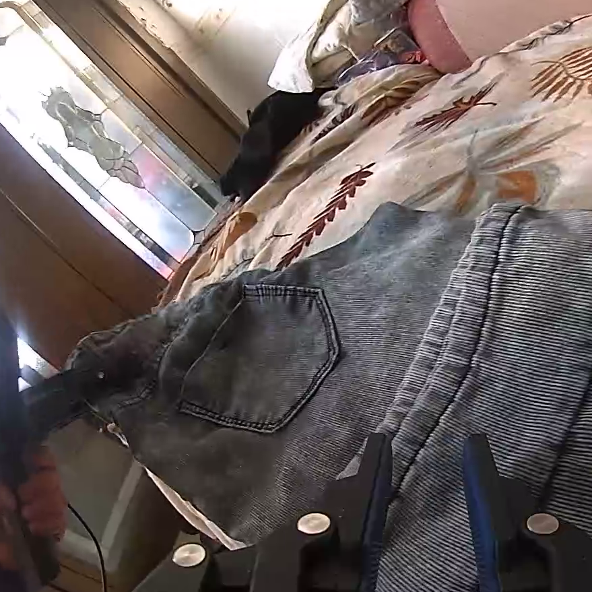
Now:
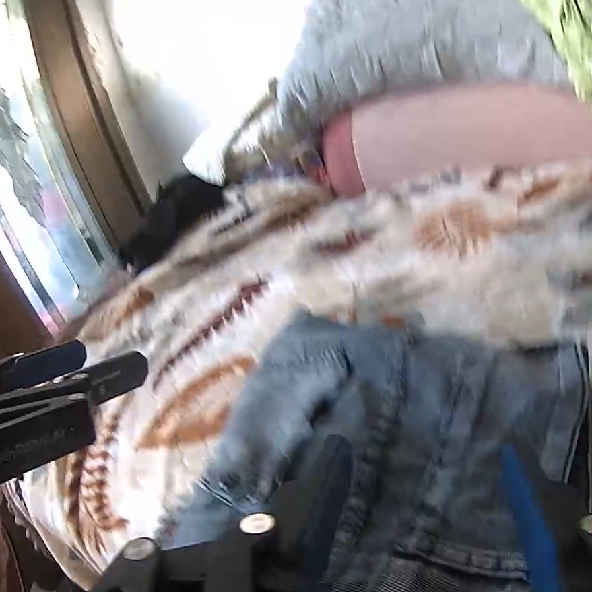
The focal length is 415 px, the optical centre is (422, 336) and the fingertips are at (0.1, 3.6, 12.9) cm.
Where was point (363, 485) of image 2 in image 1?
[447, 452]
